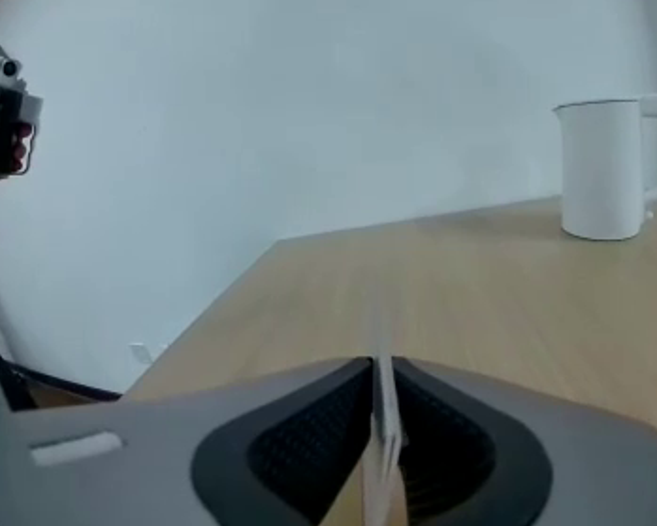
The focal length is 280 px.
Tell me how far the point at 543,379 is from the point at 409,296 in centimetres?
18.9

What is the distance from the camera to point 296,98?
0.60 m

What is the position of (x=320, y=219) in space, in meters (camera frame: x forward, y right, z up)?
(0.713, -0.020, 0.108)

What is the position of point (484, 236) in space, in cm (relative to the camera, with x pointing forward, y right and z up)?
(45.5, 27.6, 4.2)

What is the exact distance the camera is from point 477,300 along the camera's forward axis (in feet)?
0.99

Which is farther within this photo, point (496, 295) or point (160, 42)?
point (160, 42)

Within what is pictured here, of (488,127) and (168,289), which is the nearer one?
(488,127)

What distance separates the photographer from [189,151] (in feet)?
2.34

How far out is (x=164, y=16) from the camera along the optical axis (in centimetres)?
57.1

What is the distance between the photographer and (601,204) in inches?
11.67

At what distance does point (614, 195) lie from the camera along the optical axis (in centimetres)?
27.8

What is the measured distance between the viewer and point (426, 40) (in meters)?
0.49

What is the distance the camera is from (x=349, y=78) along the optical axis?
0.56 meters

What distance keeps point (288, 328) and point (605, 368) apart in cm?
30.8

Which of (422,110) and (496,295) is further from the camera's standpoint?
(422,110)

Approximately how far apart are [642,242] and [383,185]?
0.53 m

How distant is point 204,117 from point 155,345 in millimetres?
864

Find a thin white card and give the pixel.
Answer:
(381, 445)
